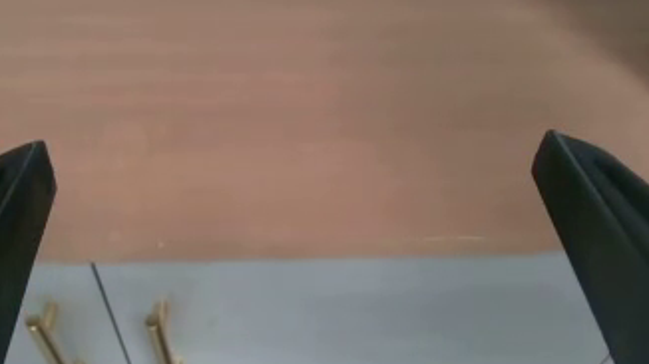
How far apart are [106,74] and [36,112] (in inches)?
2.24

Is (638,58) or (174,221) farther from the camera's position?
(638,58)

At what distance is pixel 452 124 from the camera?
17.11 inches

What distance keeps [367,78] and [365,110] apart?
32 mm

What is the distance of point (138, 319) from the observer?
0.416 metres

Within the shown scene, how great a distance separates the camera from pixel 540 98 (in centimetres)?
45.8

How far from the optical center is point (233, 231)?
0.368 metres

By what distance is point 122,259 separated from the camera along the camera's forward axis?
35.3 cm

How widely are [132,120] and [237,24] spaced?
0.405 ft

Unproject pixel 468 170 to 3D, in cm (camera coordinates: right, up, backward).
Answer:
(8.8, 0.8, -41.0)

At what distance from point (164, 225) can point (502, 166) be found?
0.211 meters

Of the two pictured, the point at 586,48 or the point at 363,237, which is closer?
the point at 363,237

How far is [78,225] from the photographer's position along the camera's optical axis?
0.363 metres

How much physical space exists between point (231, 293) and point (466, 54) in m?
0.245

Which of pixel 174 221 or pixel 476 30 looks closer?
pixel 174 221

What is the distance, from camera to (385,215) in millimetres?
383

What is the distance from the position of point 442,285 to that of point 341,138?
0.111m

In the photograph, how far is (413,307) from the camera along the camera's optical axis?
1.367 feet

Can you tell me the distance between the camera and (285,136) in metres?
0.418

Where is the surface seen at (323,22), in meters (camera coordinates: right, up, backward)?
(-0.002, 0.123, -0.498)

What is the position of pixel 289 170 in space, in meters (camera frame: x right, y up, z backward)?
(-0.022, 0.008, -0.400)
